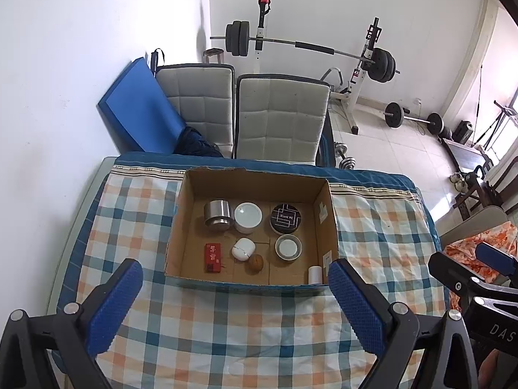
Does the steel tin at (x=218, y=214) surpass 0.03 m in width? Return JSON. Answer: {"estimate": true}
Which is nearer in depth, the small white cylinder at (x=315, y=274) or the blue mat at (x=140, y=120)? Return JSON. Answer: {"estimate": "small white cylinder"}
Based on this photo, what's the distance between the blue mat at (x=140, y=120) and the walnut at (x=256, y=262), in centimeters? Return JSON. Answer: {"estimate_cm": 68.7}
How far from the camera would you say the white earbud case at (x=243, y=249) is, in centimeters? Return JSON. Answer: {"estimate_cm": 50.1}
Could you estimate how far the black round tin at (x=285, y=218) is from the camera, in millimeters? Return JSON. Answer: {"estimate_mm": 533}
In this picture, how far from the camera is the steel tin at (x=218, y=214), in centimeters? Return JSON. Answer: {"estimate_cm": 50.1}
